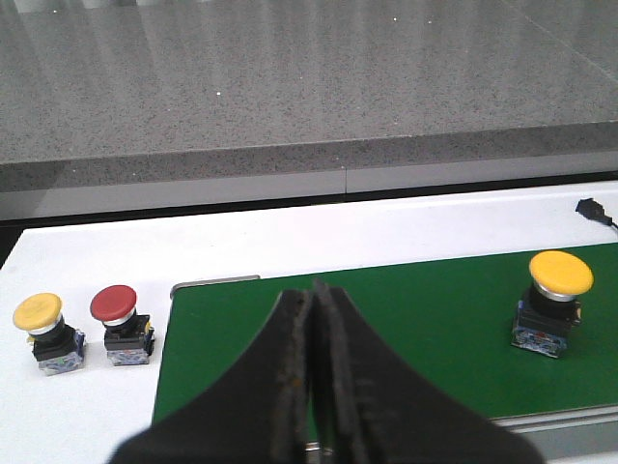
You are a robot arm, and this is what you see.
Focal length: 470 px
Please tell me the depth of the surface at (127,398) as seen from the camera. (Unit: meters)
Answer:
0.420
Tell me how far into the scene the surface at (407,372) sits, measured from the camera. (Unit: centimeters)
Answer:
7.4
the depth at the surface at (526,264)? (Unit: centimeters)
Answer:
42.6
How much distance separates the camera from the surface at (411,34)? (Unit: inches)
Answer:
32.5
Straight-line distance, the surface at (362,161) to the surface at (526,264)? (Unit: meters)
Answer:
0.230
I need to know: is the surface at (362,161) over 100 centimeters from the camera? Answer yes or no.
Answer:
no
